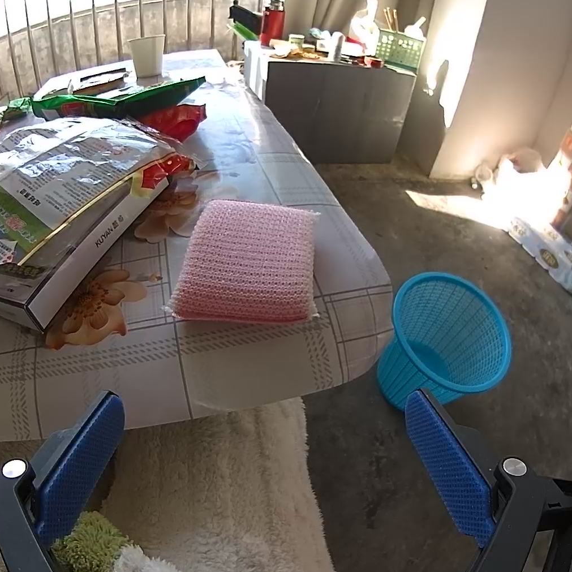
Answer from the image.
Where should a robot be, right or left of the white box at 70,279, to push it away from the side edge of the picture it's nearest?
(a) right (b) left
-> (b)
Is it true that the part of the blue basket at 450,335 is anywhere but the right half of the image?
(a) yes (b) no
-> (b)
